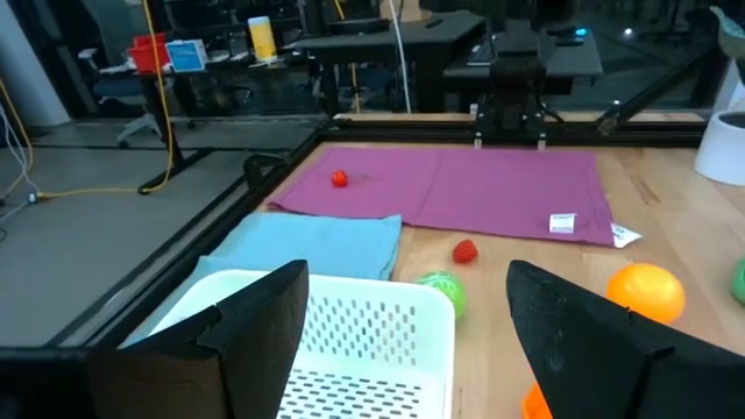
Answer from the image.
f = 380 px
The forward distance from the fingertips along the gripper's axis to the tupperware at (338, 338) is 15.3 centimeters.
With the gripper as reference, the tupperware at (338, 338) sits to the left.
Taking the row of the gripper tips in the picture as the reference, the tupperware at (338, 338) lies below it.
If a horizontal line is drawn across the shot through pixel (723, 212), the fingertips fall below it.
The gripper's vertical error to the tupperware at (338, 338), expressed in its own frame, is 14.2 centimeters down.
